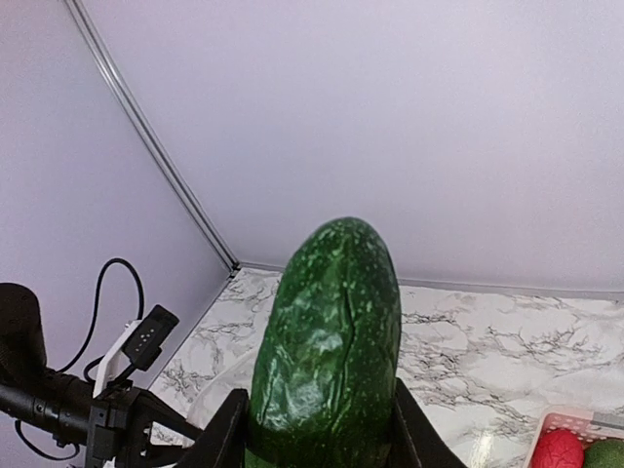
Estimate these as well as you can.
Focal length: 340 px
From this vantage point, how far off is the spot at pixel (410, 134), in inches?
17.7 in or so.

From this vantage point, how far off is the spot at pixel (117, 58), in inches?
24.9 in or so.

From this vantage point, how far off is the spot at pixel (58, 417), in inches?
7.4 in or so.

From this vantage point, how far off is the spot at pixel (101, 250), in inches?
26.6 in or so.

